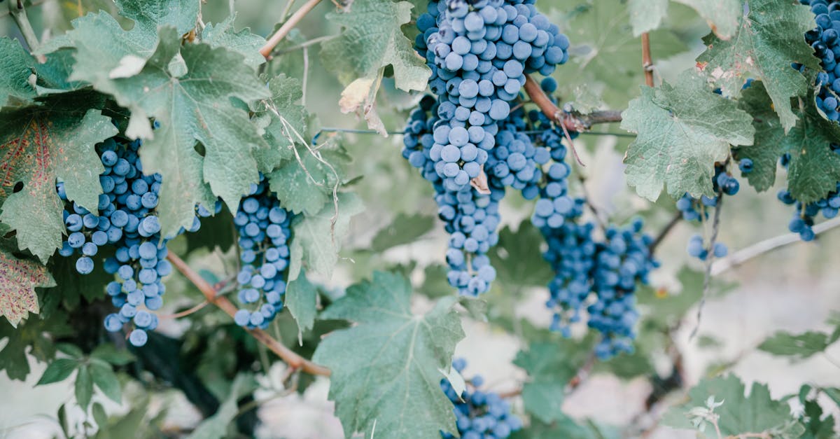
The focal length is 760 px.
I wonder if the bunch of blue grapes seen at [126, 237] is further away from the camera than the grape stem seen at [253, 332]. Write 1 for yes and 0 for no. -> 0
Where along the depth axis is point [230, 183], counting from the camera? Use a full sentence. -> The z-distance from the camera to point [230, 183] is 48.8 cm.
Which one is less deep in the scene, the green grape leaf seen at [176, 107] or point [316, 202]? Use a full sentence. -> From the camera's viewpoint, the closer of the green grape leaf seen at [176, 107] and point [316, 202] is the green grape leaf seen at [176, 107].
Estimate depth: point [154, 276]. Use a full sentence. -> The camera is separated from point [154, 276] by 52.8 cm.
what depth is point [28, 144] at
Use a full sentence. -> Judging by eye, point [28, 144] is 49.6 cm from the camera.
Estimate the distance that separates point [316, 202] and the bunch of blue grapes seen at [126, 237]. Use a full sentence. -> A string stretched from point [316, 202] to the bunch of blue grapes seen at [126, 237] would measure 13.3 cm.
